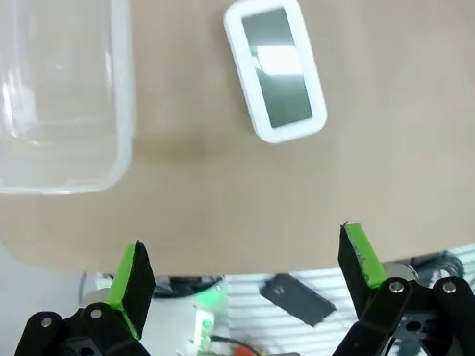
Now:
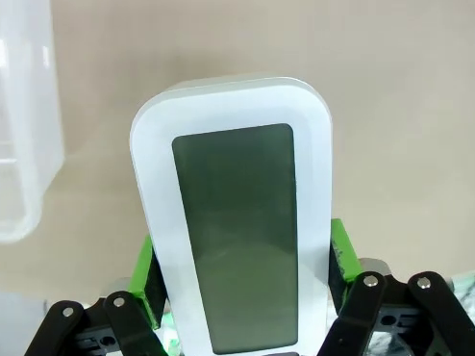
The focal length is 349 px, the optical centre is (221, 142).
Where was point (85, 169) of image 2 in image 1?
[148, 143]
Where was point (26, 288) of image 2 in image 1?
[79, 261]
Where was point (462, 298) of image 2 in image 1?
[472, 282]
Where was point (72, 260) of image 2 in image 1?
[128, 229]
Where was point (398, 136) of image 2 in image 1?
[403, 112]
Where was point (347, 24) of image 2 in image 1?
[358, 24]
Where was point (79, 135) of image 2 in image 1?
[146, 113]
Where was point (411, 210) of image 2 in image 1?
[418, 177]
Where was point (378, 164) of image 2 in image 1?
[388, 136]
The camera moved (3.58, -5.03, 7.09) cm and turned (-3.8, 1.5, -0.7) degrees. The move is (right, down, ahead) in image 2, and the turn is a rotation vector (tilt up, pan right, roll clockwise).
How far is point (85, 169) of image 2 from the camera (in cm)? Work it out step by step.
Same point in image 1: (148, 143)
Lens distortion: too large to triangulate
Depth ≈ 30.4 cm
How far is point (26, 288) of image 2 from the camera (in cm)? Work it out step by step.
Same point in image 1: (79, 261)
Lens distortion: too large to triangulate
Depth ≈ 35.5 cm
